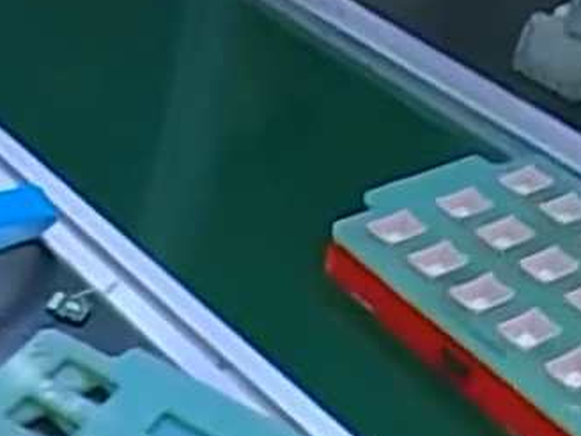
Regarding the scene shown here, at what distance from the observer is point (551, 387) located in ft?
2.021

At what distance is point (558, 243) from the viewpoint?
2.356ft

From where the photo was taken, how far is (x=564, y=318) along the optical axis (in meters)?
0.670

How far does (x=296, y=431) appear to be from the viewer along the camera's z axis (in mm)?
557

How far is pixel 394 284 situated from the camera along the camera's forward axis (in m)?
0.687

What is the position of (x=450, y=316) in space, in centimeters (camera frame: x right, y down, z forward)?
(8.3, 5.1, 66.0)

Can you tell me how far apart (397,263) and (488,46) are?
818mm

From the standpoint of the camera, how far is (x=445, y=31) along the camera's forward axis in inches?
56.58

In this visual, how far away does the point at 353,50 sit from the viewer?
3.406ft

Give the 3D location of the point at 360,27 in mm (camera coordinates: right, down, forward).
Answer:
(57, -159, 1029)

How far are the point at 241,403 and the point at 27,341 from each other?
0.108 metres

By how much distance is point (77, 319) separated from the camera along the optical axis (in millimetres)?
607

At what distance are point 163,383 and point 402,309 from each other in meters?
0.164

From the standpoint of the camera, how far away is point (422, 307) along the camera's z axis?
668mm

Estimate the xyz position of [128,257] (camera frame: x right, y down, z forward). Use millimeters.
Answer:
(-91, 23, 684)
